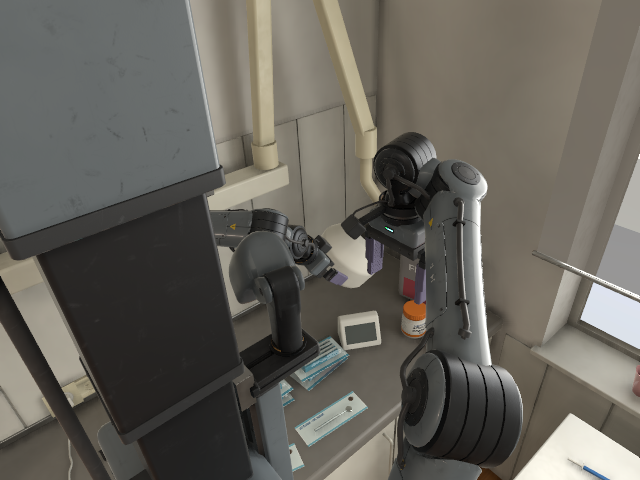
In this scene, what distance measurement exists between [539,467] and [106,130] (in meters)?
1.243

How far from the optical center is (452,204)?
22.22 inches

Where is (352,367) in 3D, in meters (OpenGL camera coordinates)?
(0.100, -0.391, -1.408)

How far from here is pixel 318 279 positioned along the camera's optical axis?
1778 millimetres

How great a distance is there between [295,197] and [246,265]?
100.2 cm

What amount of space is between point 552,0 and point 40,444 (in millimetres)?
1719

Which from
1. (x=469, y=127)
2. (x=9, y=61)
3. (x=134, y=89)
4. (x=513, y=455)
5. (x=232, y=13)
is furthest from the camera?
(x=513, y=455)

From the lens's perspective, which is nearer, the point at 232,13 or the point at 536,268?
the point at 232,13

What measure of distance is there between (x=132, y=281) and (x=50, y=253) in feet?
0.211

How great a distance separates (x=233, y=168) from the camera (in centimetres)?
135.4

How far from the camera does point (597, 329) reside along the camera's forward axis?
1525 mm

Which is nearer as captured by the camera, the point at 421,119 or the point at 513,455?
the point at 421,119

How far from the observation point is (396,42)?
57.97 inches

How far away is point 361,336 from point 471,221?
0.972 meters

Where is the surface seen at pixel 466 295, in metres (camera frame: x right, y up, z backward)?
(0.157, -0.060, -0.493)

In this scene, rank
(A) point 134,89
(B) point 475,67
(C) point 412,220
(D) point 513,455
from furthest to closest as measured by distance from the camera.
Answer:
(D) point 513,455, (B) point 475,67, (C) point 412,220, (A) point 134,89

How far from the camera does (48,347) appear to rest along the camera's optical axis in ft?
3.962

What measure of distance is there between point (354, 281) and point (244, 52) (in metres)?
0.704

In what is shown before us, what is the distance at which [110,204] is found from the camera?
311mm

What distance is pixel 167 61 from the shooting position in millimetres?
297

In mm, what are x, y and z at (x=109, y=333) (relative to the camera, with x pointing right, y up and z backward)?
(-166, -74, -363)

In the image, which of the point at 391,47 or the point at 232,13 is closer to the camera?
the point at 232,13

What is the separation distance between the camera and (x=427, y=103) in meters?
1.471
